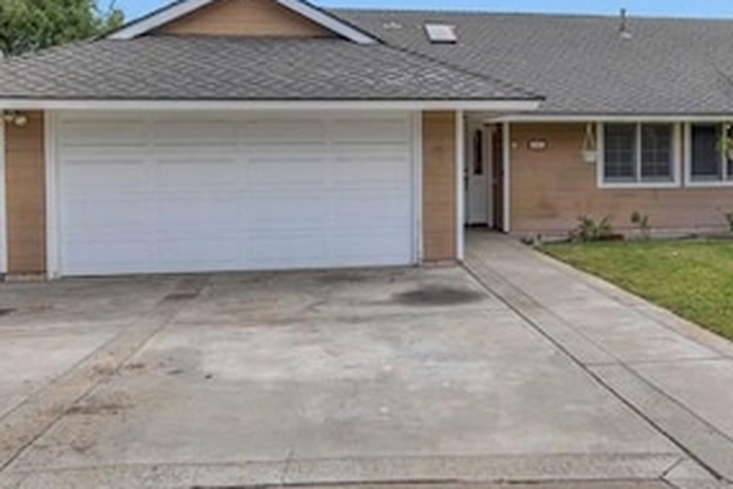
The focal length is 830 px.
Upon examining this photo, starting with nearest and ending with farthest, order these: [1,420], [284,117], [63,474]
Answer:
[63,474], [1,420], [284,117]

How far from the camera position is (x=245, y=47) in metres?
13.1

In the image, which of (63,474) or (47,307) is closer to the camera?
(63,474)

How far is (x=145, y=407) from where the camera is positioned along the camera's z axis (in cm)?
565

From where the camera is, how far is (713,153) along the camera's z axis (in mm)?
15041

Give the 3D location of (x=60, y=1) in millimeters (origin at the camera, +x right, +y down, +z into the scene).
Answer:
(-10697, -8679, 30110)

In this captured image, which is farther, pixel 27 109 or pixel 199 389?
pixel 27 109

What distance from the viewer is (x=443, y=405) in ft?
18.1

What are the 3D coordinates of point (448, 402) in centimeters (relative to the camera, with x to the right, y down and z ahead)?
(57, 104, 556)

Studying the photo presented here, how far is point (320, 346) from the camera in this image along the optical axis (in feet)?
24.0

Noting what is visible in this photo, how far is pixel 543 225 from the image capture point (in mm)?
14924

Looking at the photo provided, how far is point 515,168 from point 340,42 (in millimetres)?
3938

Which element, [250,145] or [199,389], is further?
[250,145]

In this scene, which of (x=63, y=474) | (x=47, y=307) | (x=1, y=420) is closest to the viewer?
(x=63, y=474)

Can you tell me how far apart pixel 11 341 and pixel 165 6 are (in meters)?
7.31

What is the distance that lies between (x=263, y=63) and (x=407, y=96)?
258 cm

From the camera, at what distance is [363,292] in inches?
392

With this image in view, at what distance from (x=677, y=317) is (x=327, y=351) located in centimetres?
354

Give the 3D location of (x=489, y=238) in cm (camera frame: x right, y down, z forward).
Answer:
(225, -13, 1472)

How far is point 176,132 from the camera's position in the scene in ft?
37.9

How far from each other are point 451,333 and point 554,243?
285 inches

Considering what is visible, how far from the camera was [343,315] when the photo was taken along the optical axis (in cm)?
863

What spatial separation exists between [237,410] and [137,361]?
67.2 inches
